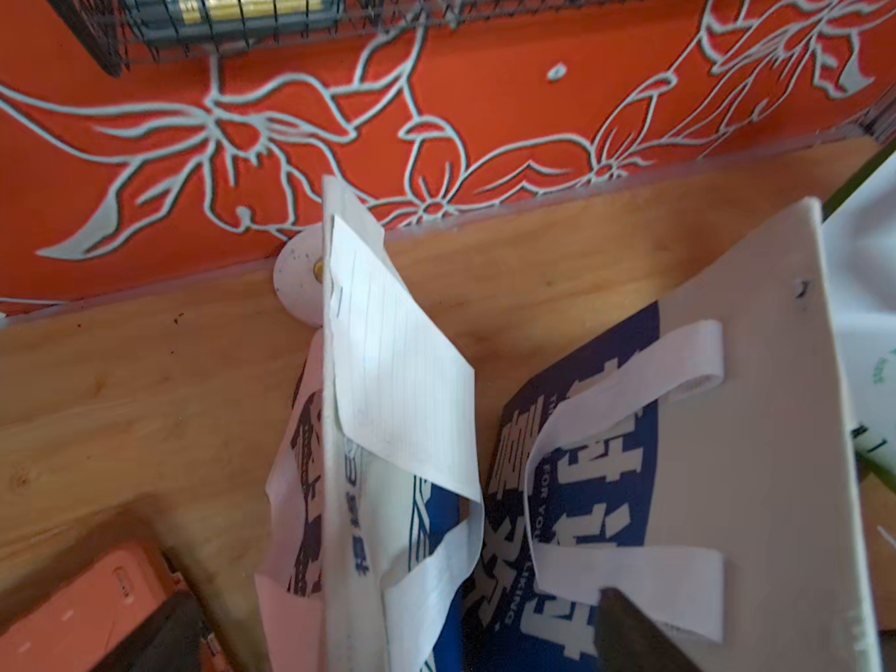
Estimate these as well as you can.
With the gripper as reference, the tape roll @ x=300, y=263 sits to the left.
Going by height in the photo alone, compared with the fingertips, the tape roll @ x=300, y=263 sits higher.
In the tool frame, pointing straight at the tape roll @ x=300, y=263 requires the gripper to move down.
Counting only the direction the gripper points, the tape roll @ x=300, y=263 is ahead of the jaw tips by 39.6 centimetres.
